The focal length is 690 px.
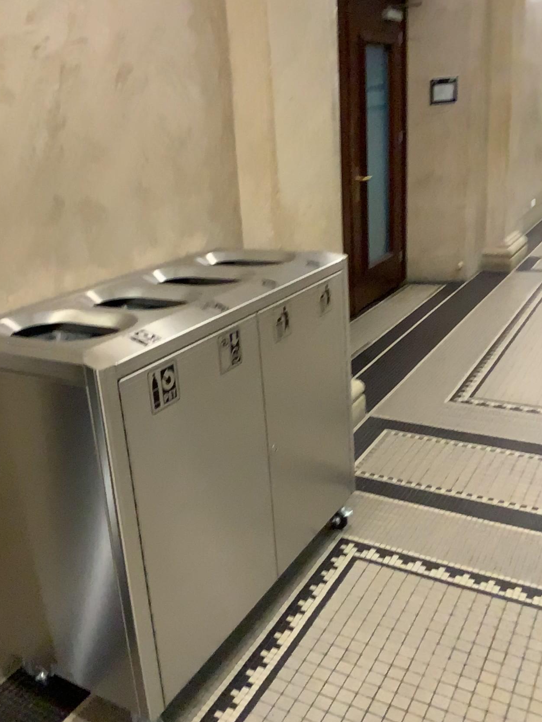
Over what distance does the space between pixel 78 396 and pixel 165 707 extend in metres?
0.92

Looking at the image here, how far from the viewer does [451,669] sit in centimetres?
188

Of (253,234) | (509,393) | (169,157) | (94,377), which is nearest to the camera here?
(94,377)

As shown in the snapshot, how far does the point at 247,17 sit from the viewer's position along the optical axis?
2508 millimetres

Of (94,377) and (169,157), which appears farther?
(169,157)

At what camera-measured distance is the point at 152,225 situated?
2323 millimetres

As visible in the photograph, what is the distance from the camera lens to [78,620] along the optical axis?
1.65 metres

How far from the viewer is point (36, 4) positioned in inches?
71.0

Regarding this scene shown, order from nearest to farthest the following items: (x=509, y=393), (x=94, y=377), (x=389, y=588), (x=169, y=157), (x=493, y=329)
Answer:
1. (x=94, y=377)
2. (x=389, y=588)
3. (x=169, y=157)
4. (x=509, y=393)
5. (x=493, y=329)

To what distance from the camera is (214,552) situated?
1.79 metres

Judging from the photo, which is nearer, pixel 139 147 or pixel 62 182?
pixel 62 182

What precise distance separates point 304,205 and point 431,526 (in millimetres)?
1385

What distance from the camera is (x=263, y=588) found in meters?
2.11

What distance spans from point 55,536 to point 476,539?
1481 mm

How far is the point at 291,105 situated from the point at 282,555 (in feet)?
5.63

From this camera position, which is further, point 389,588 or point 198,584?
point 389,588

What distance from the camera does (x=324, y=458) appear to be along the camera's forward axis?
7.54 ft

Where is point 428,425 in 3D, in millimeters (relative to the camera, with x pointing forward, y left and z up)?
(3304, -749, -309)

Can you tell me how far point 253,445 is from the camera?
1.91 meters

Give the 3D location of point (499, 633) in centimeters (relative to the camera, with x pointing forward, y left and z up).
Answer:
(199, -65, -78)

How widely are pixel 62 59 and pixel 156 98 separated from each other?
41 cm

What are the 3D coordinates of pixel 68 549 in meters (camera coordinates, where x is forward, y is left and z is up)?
(1.58, 0.46, -0.43)

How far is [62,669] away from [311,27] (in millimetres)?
2499
